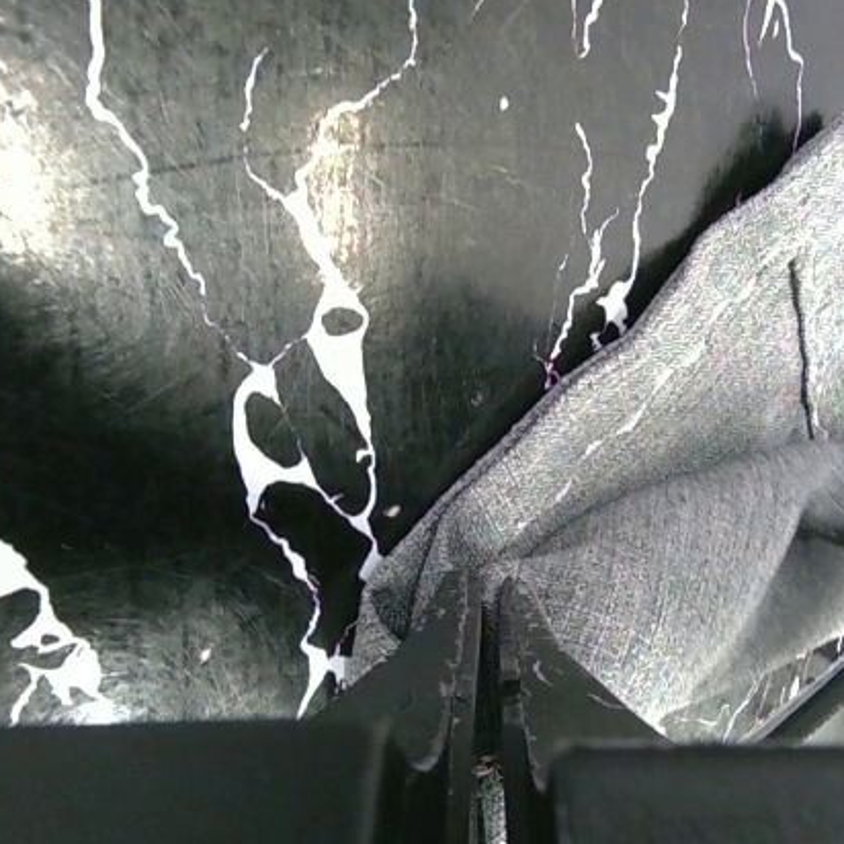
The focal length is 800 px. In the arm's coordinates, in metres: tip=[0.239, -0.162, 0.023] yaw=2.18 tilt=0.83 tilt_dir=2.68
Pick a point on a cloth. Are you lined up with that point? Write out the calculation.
Cloth: pixel (652, 492)
Going straight down, the gripper lands at: (496, 594)
Gap right in the image ≈ 0.056 m
Gap up in the image ≈ -0.001 m
Image right, in the arm's axes = (cos(yaw), sin(yaw)) = (cos(2.18), sin(2.18)) = (-0.572, 0.820)
Image up, in the arm's axes = (-sin(yaw), cos(yaw)) = (-0.820, -0.572)
Move = gap right × image right + gap up × image up = 0.056 × (-0.572, 0.820) + (-0.001) × (-0.820, -0.572) = (-0.031, 0.046) m
Target = tip + move = (0.239, -0.162) + (-0.031, 0.046) = (0.208, -0.116) m
Length of the move = √((-0.031)² + 0.046²) = 0.055 m
Lined up (within 0.02 m)? 0.055 ≥ 0.02, so no
